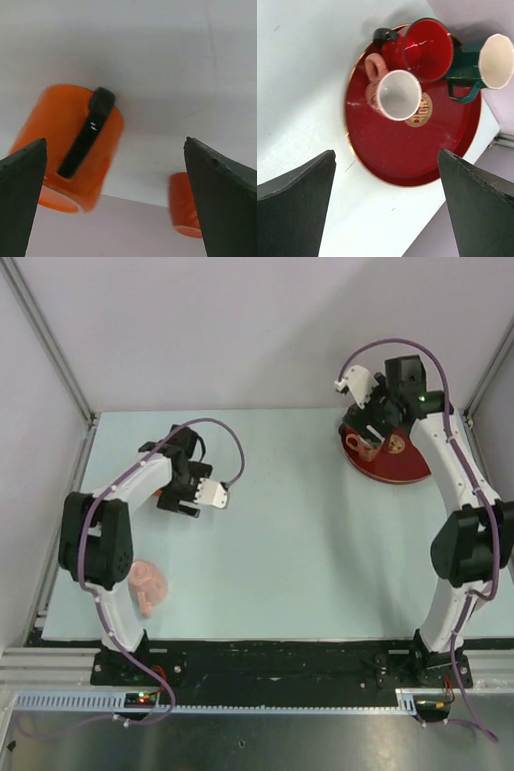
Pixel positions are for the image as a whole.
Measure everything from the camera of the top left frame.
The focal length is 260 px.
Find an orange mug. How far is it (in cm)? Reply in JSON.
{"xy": [73, 149], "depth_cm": 17.8}
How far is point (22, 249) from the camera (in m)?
0.11
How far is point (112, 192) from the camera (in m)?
0.42
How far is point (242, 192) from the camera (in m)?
0.08
